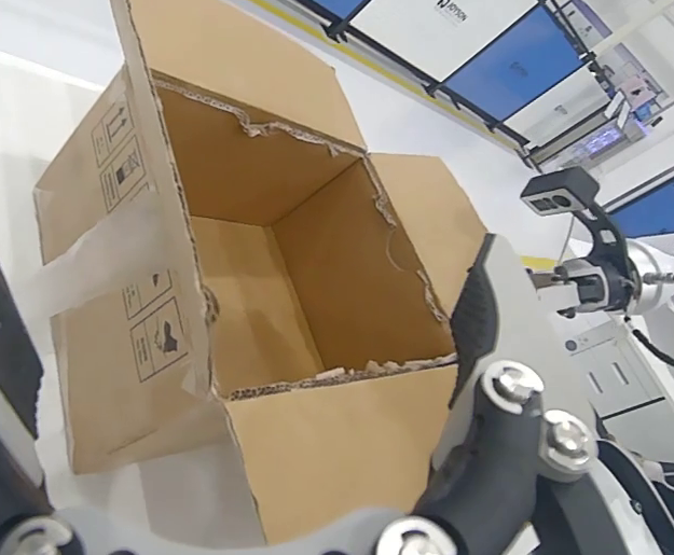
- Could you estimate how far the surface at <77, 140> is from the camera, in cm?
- 35.9 cm
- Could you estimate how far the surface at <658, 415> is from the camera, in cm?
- 273.1 cm
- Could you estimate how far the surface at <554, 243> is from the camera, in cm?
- 447.2 cm
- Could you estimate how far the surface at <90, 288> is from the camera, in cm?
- 30.0 cm
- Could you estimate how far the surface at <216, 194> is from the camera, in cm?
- 50.0 cm
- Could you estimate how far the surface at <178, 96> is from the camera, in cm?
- 35.5 cm
